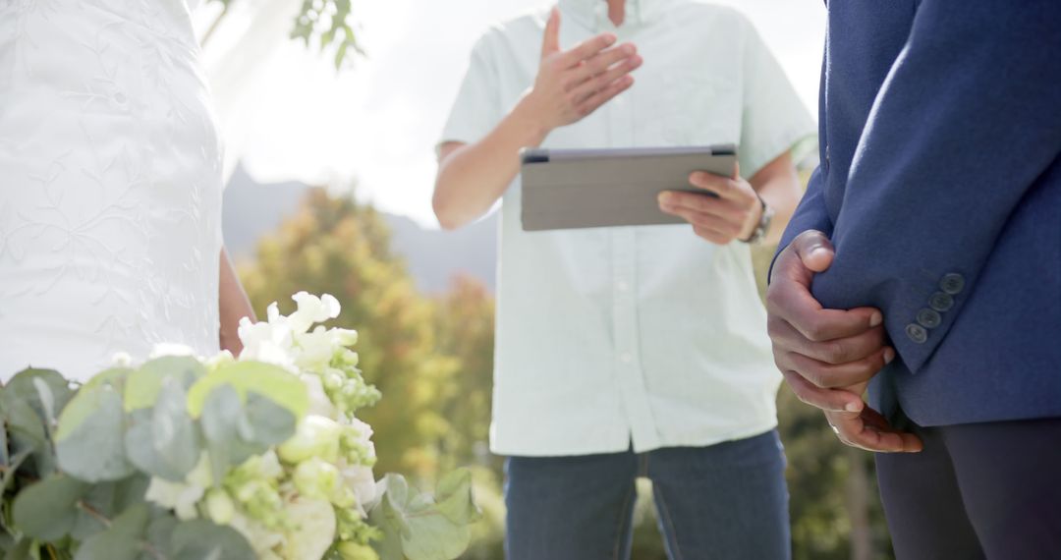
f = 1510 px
How much length does the eucalyptus leaf located at (254,383) have?
Answer: Roughly 0.08 m
Looking at this photo, what's the depth of the eucalyptus leaf located at (254,383)?
Answer: Roughly 1.05 m
Give me the direct distance from the eucalyptus leaf located at (254,383) to the gray tablet located at (612,185).
Answer: Roughly 0.71 m
Measure the gray tablet located at (612,185) for me, longest side.
Answer: Roughly 0.24 m
